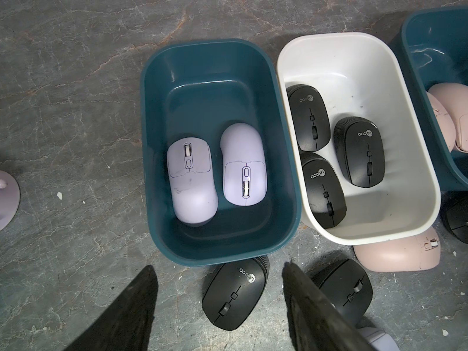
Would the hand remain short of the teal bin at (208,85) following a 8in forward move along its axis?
Yep
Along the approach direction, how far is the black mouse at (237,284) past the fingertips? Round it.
Roughly 3in
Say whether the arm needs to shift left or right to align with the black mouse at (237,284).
Right
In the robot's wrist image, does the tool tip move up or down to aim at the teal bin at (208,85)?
Up
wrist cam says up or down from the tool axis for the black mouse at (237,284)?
Down
